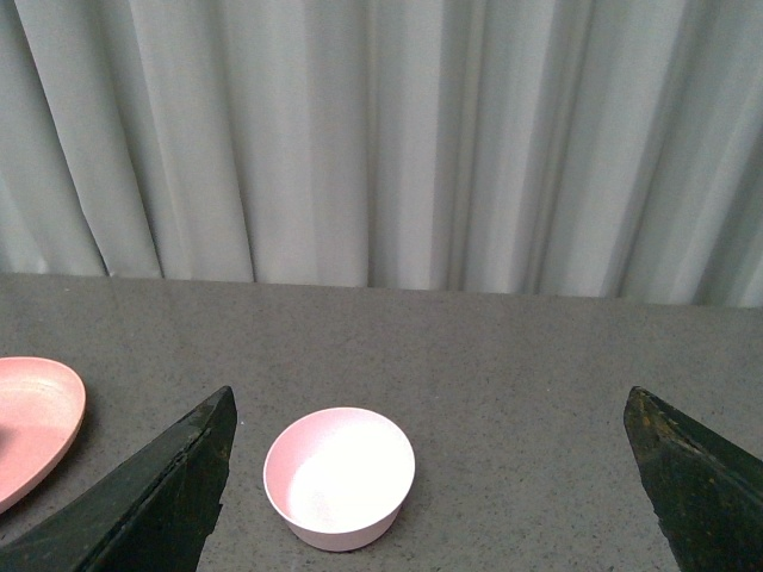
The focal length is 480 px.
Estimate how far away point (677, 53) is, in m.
0.548
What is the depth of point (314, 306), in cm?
67.3
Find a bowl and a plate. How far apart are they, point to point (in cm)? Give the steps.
Bowl: at (340, 467), depth ≈ 43.6 cm
Plate: at (41, 390), depth ≈ 50.9 cm
Difference in the image plane ≈ 33.5 cm
Depth difference = 50.9 - 43.6 = 7.3 cm
Distance = √(difference in the image plane² + depth difference²) = √(33.5² + 7.3²) = 34.3 cm
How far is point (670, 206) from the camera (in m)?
0.661
